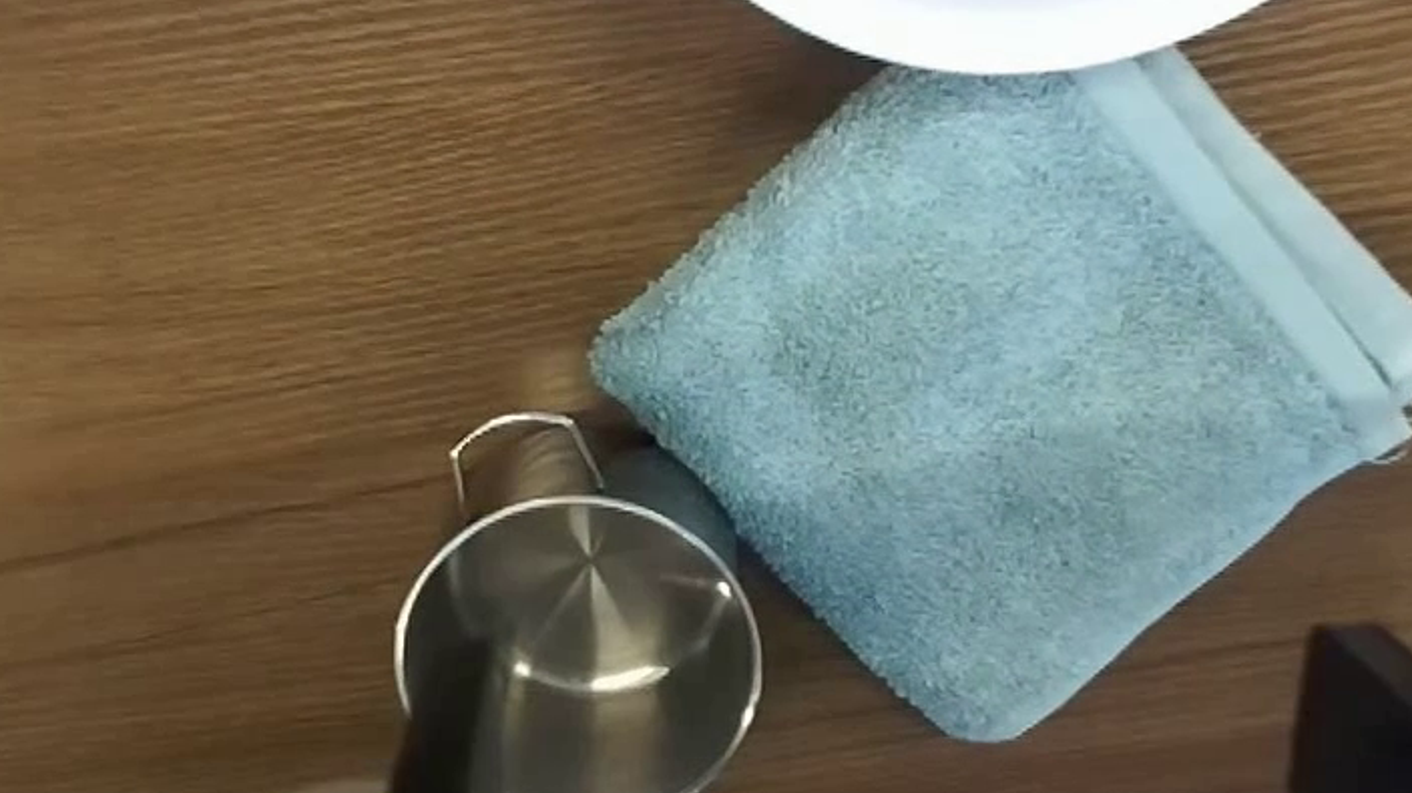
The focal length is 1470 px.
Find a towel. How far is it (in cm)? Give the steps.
Location: (1029, 344)
Edges: (787, 584), (1261, 147)
Size in the image = √((1261 - 787)² + (584 - 147)²) = 645 px
Actual size ≈ 17.3 cm
Distance = focal length × actual size / size in the image = 1470 × 17.3 / 645 = 39.4 cm
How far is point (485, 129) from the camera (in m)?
0.41
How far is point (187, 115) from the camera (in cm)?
40.9
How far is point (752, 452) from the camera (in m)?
0.42
